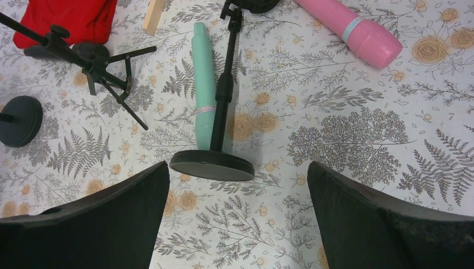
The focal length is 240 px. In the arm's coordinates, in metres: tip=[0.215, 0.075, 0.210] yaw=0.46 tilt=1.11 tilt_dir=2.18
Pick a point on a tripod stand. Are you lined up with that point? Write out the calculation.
Tripod stand: pixel (94, 64)
Spot straight below the gripper: (281, 179)
Offset right in the image ~ -0.261 m
Offset up in the image ~ 0.171 m
Image right, in the arm's axes = (cos(yaw), sin(yaw)) = (cos(0.46), sin(0.46)) = (0.896, 0.444)
Image up, in the arm's axes = (-sin(yaw), cos(yaw)) = (-0.444, 0.896)
Move = offset right * image right + offset up * image up = -0.261 * (0.896, 0.444) + 0.171 * (-0.444, 0.896) = (-0.310, 0.037) m
Target = tip + move = (0.215, 0.075) + (-0.310, 0.037) = (-0.095, 0.112) m
Length of the move = sqrt((-0.310)**2 + 0.037**2) = 0.312 m
Lined up (within 0.02 m)? 0.312 >= 0.02, so no
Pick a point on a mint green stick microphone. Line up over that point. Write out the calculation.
Mint green stick microphone: pixel (204, 81)
Spot straight below the gripper: (281, 179)
Offset right in the image ~ -0.108 m
Offset up in the image ~ 0.149 m
Image right, in the arm's axes = (cos(yaw), sin(yaw)) = (cos(0.46), sin(0.46)) = (0.896, 0.444)
Image up, in the arm's axes = (-sin(yaw), cos(yaw)) = (-0.444, 0.896)
Move = offset right * image right + offset up * image up = -0.108 * (0.896, 0.444) + 0.149 * (-0.444, 0.896) = (-0.163, 0.086) m
Target = tip + move = (0.215, 0.075) + (-0.163, 0.086) = (0.052, 0.161) m
Length of the move = sqrt((-0.163)**2 + 0.086**2) = 0.184 m
Already lined up (within 0.02 m)? 0.184 >= 0.02, so no
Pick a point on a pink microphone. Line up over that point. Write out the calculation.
Pink microphone: pixel (370, 41)
Spot straight below the gripper: (281, 179)
Offset right in the image ~ 0.126 m
Offset up in the image ~ 0.170 m
Image right, in the arm's axes = (cos(yaw), sin(yaw)) = (cos(0.46), sin(0.46)) = (0.896, 0.444)
Image up, in the arm's axes = (-sin(yaw), cos(yaw)) = (-0.444, 0.896)
Move = offset right * image right + offset up * image up = 0.126 * (0.896, 0.444) + 0.170 * (-0.444, 0.896) = (0.037, 0.208) m
Target = tip + move = (0.215, 0.075) + (0.037, 0.208) = (0.252, 0.283) m
Length of the move = sqrt(0.037**2 + 0.208**2) = 0.211 m
Already lined up (within 0.02 m)? 0.211 >= 0.02, so no
